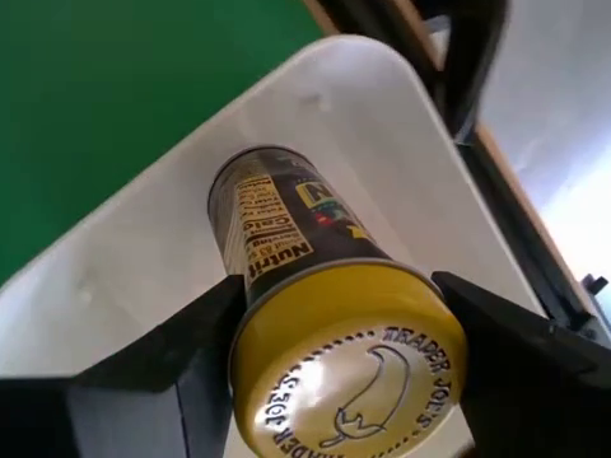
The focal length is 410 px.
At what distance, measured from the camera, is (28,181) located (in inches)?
6.58

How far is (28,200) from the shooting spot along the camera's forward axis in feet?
0.554

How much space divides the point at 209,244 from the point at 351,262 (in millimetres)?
120

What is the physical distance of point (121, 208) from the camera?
0.576 ft

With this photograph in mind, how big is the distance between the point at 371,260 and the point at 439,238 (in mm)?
140

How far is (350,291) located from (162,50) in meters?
0.144

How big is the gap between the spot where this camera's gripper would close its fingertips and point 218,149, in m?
0.098

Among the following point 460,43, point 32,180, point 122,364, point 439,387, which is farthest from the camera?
point 460,43

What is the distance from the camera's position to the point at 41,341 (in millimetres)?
183

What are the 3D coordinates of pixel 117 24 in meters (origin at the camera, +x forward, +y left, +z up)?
(0.161, 0.075, 0.081)

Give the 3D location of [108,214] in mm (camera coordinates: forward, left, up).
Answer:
(174, 84, 6)

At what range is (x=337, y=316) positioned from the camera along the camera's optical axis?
0.073m

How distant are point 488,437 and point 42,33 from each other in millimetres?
194

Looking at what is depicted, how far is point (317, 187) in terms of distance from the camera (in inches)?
5.03

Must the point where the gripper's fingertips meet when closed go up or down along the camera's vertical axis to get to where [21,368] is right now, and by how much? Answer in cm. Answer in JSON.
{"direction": "down", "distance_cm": 4.4}

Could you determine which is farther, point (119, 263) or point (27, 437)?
point (119, 263)

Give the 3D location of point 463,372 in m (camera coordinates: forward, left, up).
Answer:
(0.084, -0.032, -0.029)

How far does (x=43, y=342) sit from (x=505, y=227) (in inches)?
9.60

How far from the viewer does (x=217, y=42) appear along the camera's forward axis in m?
0.175

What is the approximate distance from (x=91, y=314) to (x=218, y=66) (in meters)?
0.125

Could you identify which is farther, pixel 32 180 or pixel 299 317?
pixel 32 180

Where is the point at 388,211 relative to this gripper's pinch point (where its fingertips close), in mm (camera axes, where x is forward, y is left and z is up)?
(102, -35, 26)

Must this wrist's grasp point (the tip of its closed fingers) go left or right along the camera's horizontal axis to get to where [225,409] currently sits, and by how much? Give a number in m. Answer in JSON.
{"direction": "left", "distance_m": 0.024}

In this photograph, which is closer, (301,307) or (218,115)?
(301,307)

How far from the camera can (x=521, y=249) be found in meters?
0.245

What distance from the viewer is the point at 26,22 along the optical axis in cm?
15.3

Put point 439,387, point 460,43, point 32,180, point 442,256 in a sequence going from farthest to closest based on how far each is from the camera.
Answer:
point 442,256
point 460,43
point 32,180
point 439,387
